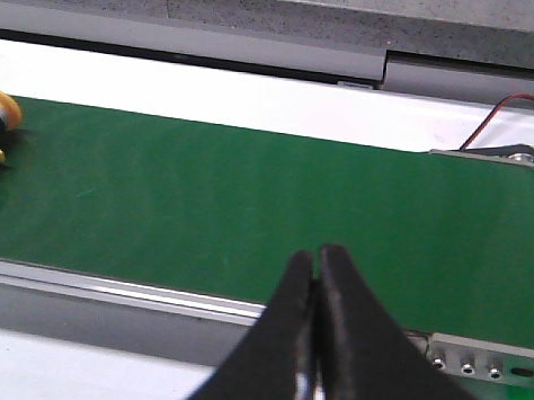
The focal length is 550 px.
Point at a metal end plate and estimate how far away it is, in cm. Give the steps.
Pixel: (507, 366)
Endpoints: (494, 383), (501, 344)
Apparent size = √((501 - 494)² + (383 - 344)²) = 40 px
Actual size ≈ 2.1 cm
Depth = focal length · actual size / apparent size = 550 · 2.1 / 40 = 28.9 cm
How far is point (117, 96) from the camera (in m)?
0.556
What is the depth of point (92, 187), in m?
0.358
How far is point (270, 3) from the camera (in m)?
0.540
